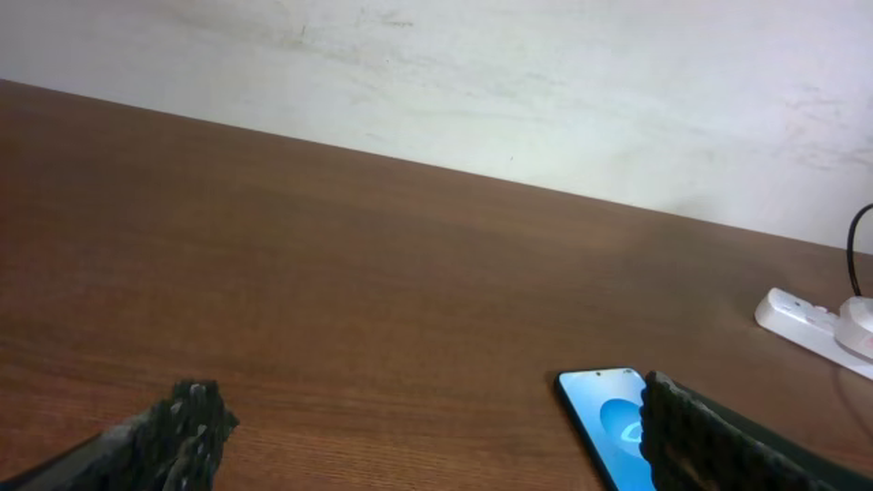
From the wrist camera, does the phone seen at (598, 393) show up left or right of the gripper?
right

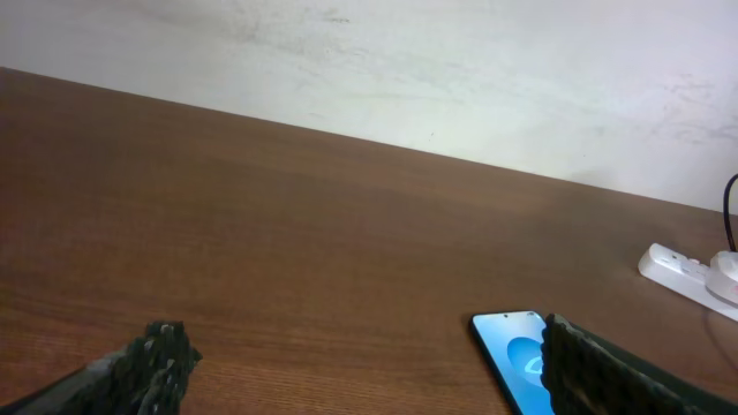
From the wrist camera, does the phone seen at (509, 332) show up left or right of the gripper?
right

